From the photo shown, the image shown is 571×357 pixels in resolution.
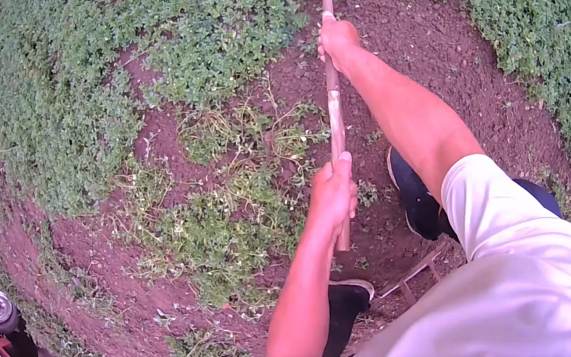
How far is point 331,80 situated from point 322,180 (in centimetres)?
17.6

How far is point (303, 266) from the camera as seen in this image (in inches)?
14.43

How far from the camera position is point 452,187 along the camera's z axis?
228 millimetres

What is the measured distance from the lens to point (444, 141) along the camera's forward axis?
0.267m

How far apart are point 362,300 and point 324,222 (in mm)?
475

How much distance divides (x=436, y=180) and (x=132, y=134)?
2.302 feet

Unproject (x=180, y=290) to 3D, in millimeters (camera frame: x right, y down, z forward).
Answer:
(-391, 399, 880)

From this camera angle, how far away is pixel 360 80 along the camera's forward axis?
1.219 ft

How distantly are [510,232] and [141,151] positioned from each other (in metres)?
0.865

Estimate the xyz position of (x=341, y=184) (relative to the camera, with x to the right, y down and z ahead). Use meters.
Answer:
(0.081, 0.008, 0.389)

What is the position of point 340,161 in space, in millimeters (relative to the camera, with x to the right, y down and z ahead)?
(84, -26, 410)

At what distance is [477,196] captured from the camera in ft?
0.641

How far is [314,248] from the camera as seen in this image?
36.9 cm

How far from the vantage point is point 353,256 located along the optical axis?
771 millimetres

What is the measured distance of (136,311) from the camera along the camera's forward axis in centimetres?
98.8

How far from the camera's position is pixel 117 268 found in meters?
0.931
